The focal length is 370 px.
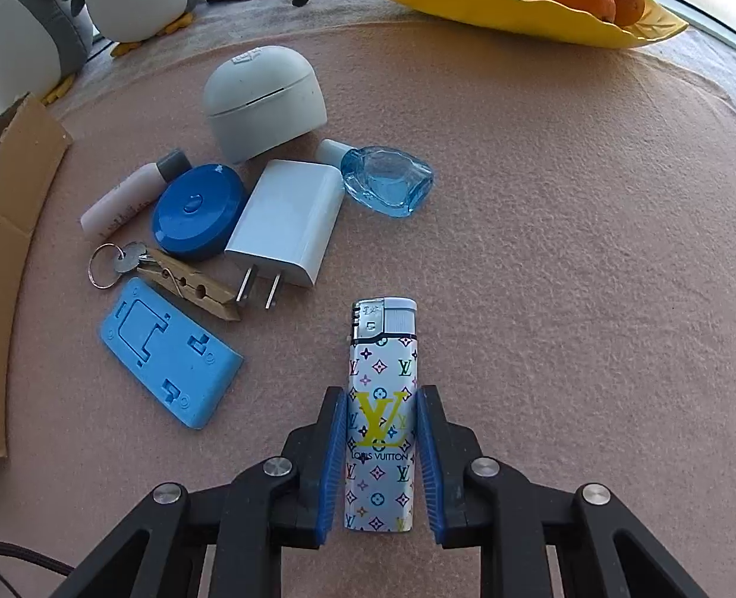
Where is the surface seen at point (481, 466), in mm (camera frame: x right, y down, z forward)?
(26, 39, 77)

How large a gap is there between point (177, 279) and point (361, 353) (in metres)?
0.087

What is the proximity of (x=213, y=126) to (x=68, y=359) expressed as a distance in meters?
0.142

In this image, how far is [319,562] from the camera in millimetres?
111

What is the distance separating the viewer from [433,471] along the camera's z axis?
80 mm

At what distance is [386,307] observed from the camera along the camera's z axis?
4.88 inches

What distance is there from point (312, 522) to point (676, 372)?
0.531 ft

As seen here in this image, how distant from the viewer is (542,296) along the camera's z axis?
0.455ft

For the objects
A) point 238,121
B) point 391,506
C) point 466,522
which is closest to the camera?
point 466,522

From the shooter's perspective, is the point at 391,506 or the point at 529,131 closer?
the point at 391,506

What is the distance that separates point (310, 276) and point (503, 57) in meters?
0.197

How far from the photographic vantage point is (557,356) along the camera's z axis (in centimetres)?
13.0

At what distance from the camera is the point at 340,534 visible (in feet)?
0.375

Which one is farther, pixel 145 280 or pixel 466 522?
pixel 145 280

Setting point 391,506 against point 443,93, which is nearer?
point 391,506

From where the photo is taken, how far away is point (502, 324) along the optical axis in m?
0.136

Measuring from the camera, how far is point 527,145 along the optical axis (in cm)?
16.6

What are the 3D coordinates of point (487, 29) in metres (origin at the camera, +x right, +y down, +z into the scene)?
(0.087, -0.202, 0.208)

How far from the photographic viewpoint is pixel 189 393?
12.9 cm

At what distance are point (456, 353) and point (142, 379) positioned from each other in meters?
0.131

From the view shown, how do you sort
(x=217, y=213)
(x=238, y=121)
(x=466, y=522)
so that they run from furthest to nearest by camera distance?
(x=217, y=213), (x=238, y=121), (x=466, y=522)

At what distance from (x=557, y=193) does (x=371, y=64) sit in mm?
138

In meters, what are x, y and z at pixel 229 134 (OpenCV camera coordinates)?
(-0.057, -0.068, 0.132)
